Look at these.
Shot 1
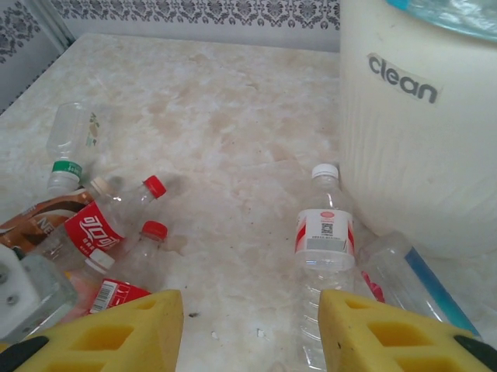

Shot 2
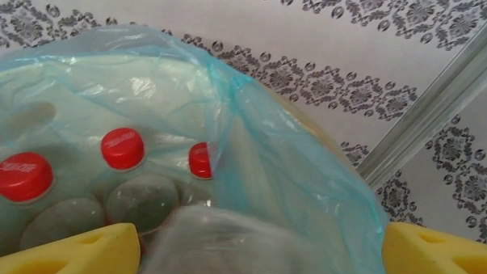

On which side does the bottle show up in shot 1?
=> right
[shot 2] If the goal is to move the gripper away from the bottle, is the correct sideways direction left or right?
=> right
